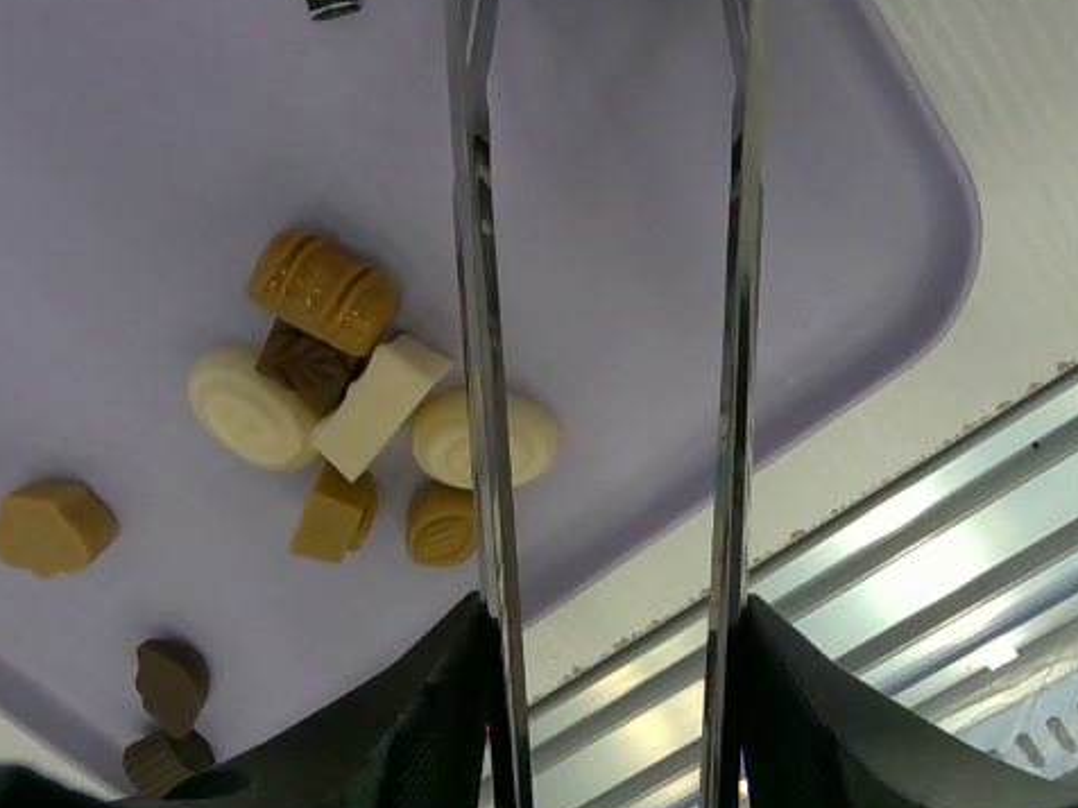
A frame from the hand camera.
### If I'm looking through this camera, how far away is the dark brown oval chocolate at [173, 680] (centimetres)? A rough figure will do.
26 cm.

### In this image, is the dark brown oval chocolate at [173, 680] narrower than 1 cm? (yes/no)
No.

